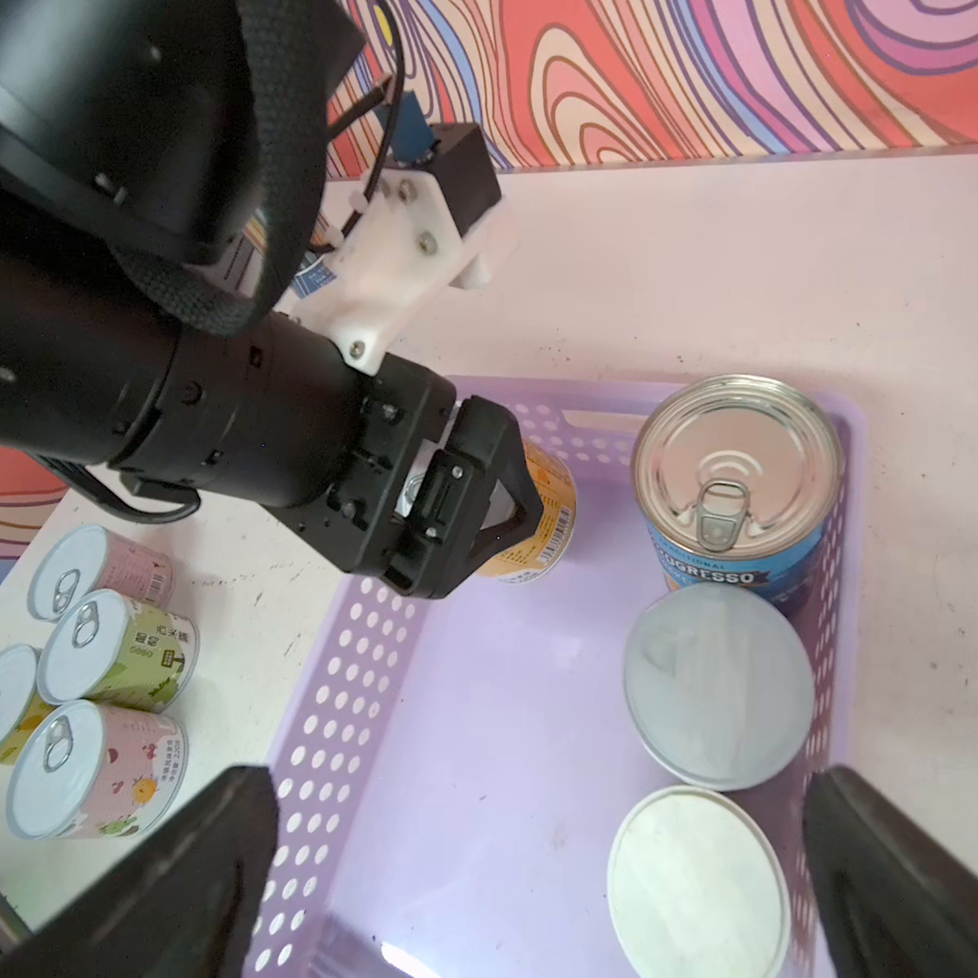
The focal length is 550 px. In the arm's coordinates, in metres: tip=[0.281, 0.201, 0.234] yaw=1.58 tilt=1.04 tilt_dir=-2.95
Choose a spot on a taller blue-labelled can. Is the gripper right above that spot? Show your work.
Taller blue-labelled can: at (737, 474)
Spot straight below the gripper: (658, 831)
Offset right in the image ~ 0.050 m
Offset up in the image ~ 0.125 m
Image right, in the arm's axes = (cos(yaw), sin(yaw)) = (cos(1.58), sin(1.58)) = (-0.009, 1.000)
Image up, in the arm's axes = (-sin(yaw), cos(yaw)) = (-1.000, -0.009)
Move = offset right * image right + offset up * image up = 0.050 * (-0.009, 1.000) + 0.125 * (-1.000, -0.009) = (-0.125, 0.049) m
Goal = tip + move = (0.281, 0.201) + (-0.125, 0.049) = (0.156, 0.250) m
Distance to move = sqrt((-0.125)**2 + 0.049**2) = 0.134 m
Lined up (within 0.02 m)? 0.134 >= 0.02, so no
